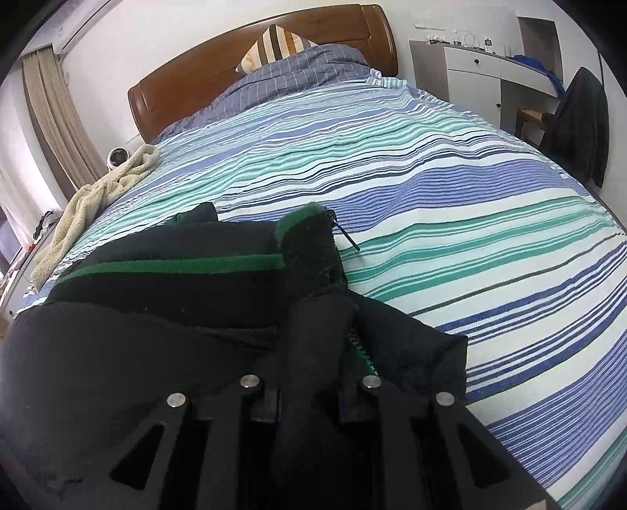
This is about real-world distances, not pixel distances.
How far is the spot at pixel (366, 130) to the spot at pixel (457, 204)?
approximately 231 mm
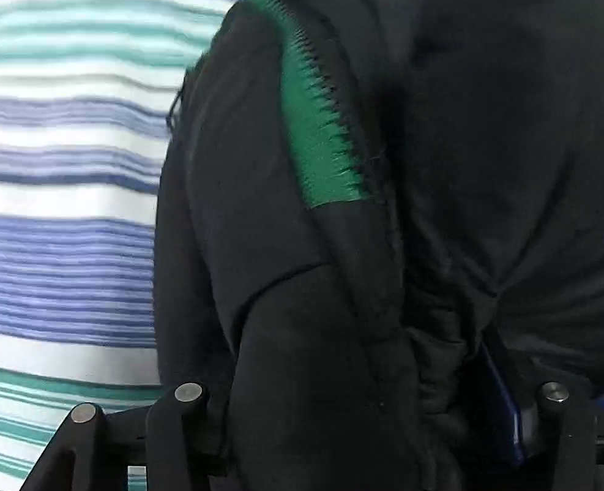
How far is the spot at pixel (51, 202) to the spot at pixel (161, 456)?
approximately 141 mm
